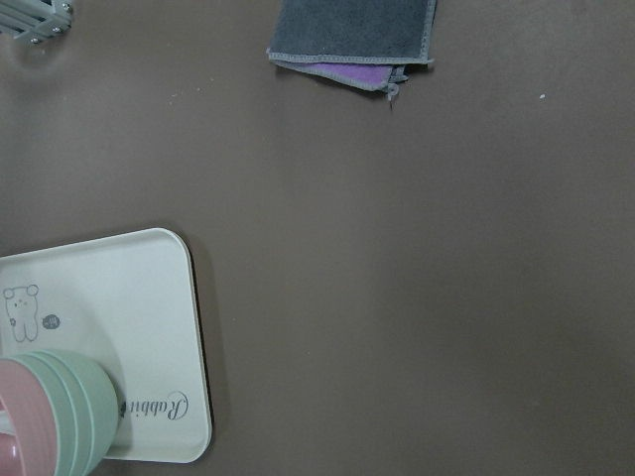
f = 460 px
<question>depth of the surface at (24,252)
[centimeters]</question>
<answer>approx. 52.1 centimeters</answer>
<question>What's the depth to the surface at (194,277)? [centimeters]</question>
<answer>approx. 43.2 centimeters</answer>
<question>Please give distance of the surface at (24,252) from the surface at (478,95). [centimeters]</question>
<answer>approx. 50.3 centimeters</answer>
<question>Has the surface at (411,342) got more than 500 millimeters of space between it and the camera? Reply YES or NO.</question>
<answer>NO</answer>
